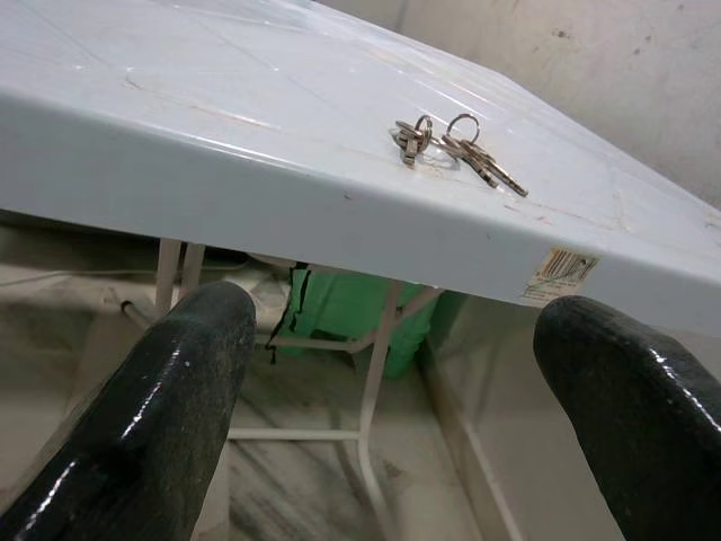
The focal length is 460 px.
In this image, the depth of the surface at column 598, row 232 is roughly 0.255 m.
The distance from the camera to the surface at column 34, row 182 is 0.151 m.
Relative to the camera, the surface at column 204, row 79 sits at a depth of 0.221 m.
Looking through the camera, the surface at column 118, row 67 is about 0.192 m away.
